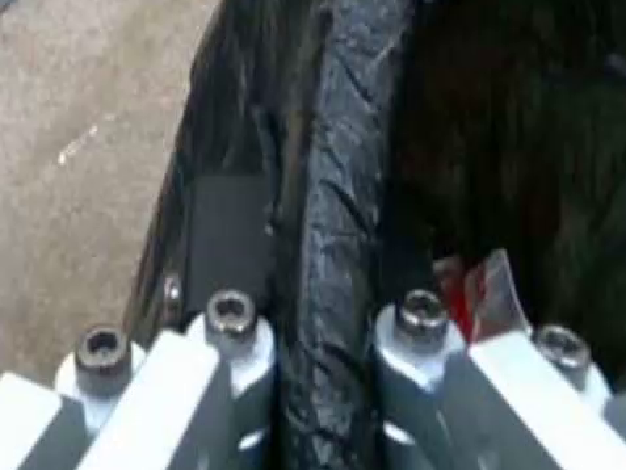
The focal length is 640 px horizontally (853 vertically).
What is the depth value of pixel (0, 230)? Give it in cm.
Maybe 46 cm.
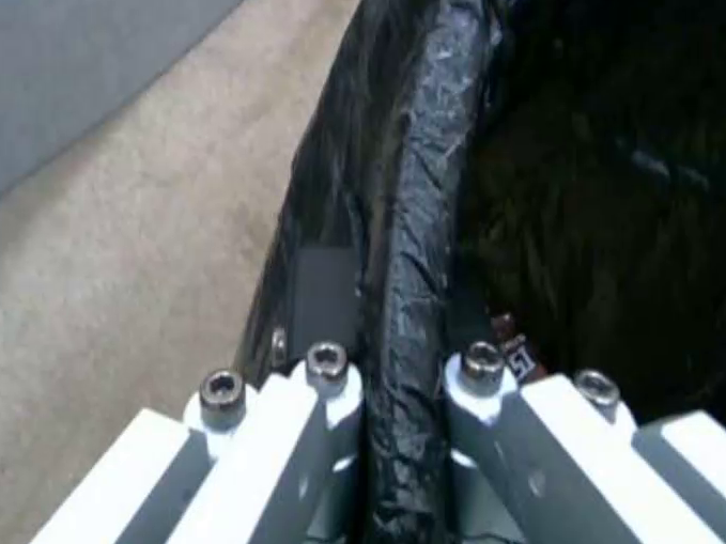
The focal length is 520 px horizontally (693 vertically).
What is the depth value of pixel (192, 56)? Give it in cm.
Maybe 65 cm.
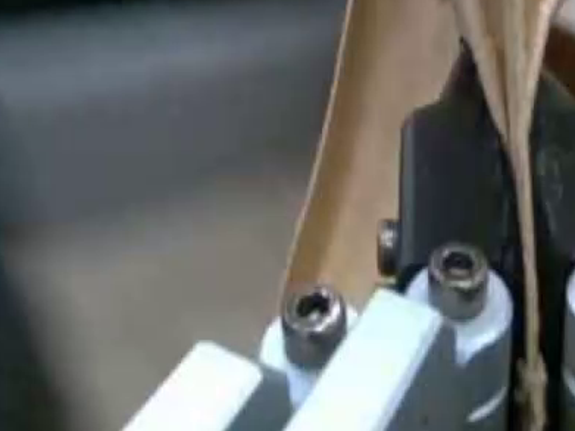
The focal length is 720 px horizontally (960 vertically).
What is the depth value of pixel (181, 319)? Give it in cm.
Maybe 81 cm.
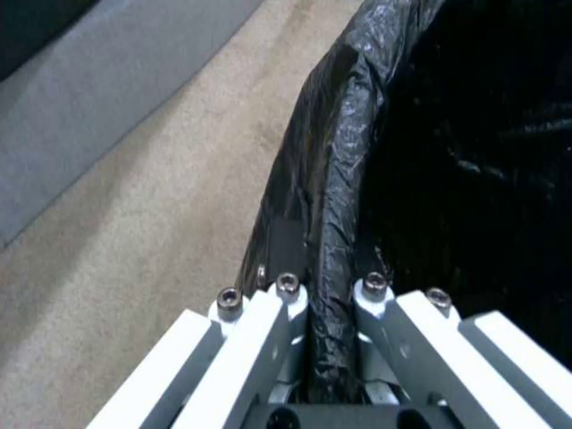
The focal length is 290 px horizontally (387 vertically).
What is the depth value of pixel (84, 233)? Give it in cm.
Maybe 46 cm.
